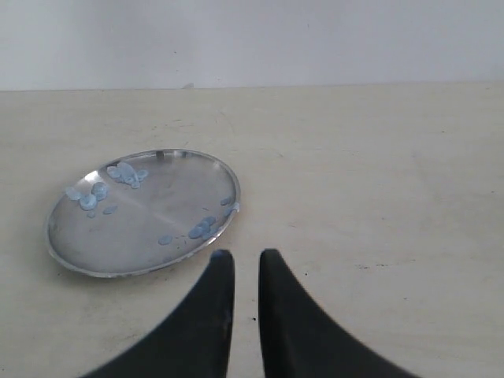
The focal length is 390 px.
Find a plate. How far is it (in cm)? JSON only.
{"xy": [170, 201], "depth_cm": 41.8}
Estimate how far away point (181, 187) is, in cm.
43.8
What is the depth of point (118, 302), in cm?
31.4
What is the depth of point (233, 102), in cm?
63.0
